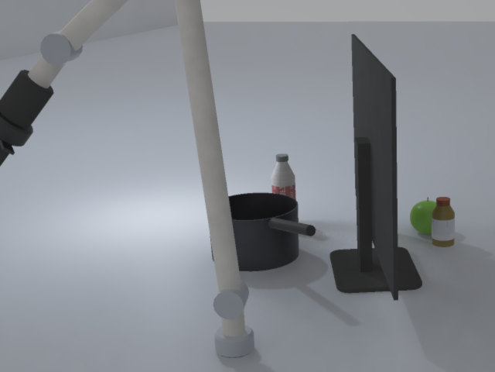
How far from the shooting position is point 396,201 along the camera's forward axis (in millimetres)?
1407

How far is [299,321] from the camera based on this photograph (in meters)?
1.564

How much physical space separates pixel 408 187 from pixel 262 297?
801 millimetres

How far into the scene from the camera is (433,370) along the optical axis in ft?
4.474

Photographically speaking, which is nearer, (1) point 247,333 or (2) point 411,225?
(1) point 247,333

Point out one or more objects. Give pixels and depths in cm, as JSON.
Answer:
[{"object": "monitor", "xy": [374, 186], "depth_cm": 164.5}, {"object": "bottle", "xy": [443, 223], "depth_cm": 186.4}]

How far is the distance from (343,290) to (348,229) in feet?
1.235

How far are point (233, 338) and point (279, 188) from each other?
66.0 centimetres

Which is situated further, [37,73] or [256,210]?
[256,210]

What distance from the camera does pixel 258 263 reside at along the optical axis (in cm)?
180.5

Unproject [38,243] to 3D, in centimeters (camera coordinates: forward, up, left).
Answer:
(206.3, -14.0, 50.7)

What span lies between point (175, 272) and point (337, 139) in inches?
48.31

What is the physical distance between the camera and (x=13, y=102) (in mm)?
1395

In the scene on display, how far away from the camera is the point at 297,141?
9.567 feet

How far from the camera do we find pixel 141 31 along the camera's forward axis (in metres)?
6.796

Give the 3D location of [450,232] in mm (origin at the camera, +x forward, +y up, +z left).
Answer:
(1873, -103, -447)

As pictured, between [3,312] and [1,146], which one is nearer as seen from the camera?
[1,146]

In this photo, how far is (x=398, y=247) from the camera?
1866 millimetres
